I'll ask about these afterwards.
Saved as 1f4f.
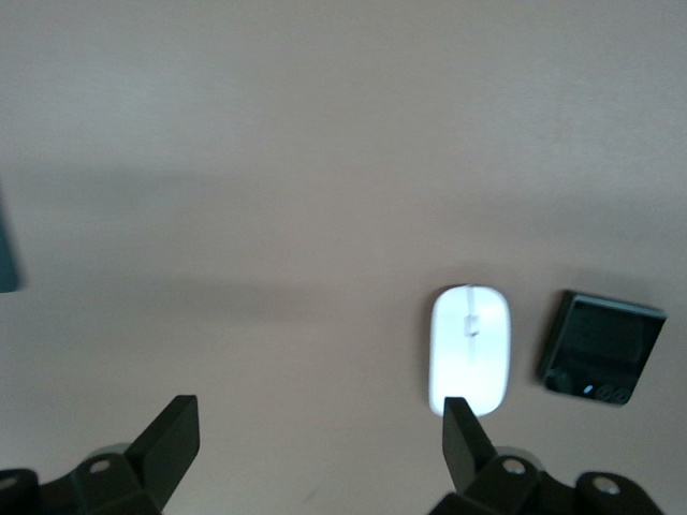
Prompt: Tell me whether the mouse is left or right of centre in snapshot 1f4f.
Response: right

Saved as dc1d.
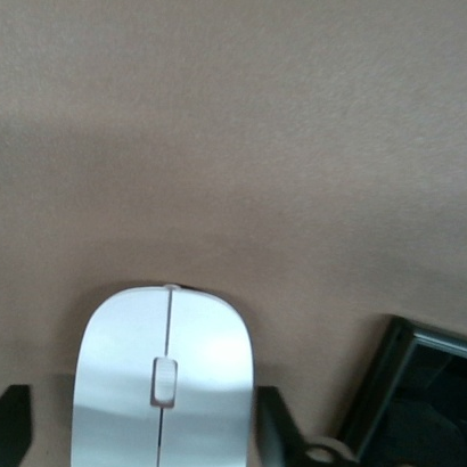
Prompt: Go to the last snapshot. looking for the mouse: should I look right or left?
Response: left

